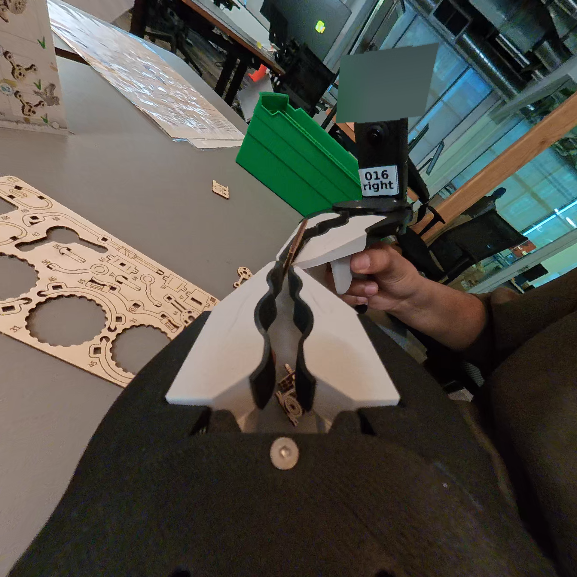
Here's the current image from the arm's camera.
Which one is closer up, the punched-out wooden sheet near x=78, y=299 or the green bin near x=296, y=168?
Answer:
punched-out wooden sheet
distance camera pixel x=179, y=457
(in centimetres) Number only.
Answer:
4.9
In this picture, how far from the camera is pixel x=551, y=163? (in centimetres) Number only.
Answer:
443.6
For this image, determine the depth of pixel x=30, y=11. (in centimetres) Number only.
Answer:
17.2
